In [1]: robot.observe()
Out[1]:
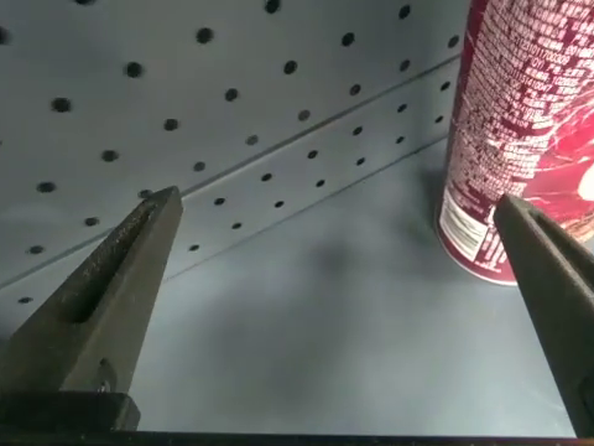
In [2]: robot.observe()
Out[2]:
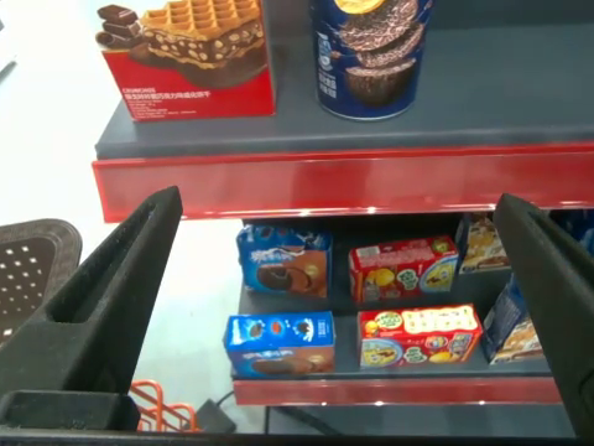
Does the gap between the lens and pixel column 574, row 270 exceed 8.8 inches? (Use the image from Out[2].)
No

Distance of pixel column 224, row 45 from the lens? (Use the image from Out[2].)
8.4 inches.

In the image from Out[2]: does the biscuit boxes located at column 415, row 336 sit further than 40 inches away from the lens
No

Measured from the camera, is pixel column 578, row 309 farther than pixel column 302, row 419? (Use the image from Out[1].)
No

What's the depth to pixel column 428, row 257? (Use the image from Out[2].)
Somewhere near 20.7 inches.

